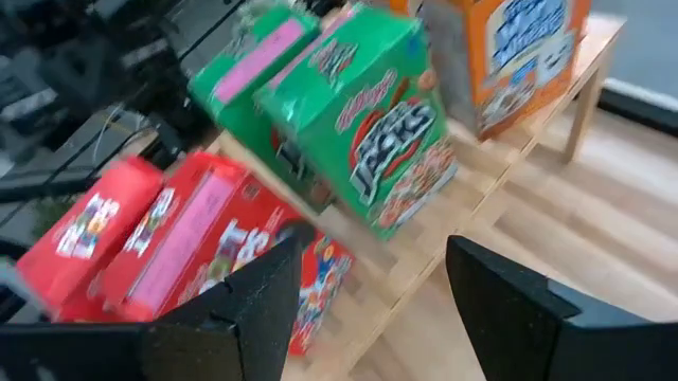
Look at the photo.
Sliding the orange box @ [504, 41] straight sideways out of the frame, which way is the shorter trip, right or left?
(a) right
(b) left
a
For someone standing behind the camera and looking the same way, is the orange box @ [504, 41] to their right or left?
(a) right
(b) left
a
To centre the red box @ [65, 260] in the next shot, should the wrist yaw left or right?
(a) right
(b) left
b
